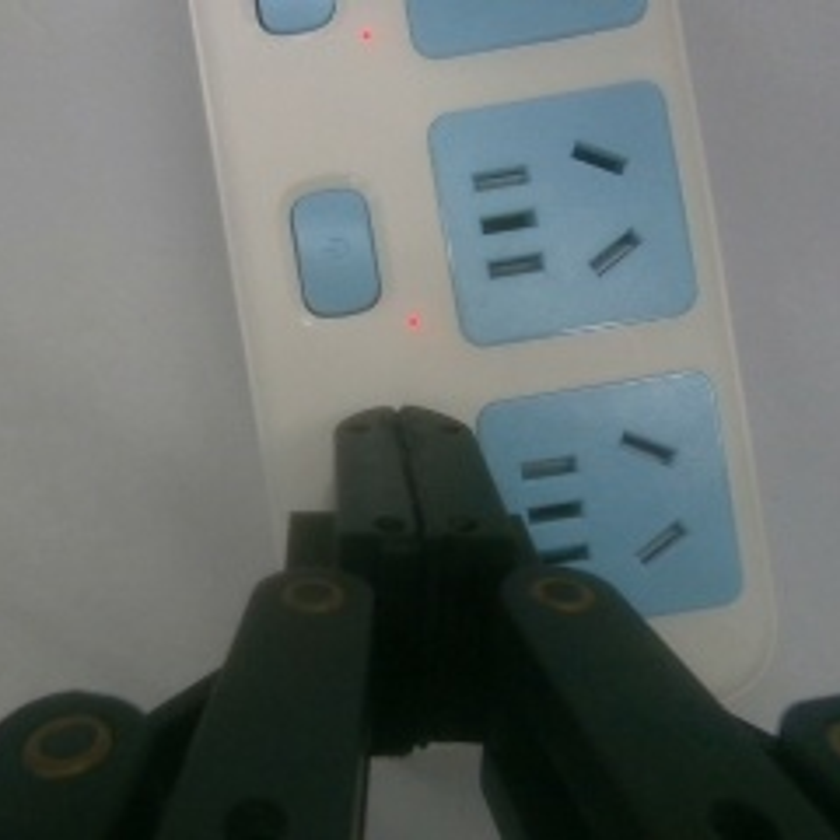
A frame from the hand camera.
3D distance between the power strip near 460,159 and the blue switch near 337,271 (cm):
2.4
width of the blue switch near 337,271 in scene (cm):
1.1
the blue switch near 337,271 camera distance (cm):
11.1
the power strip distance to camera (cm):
11.0
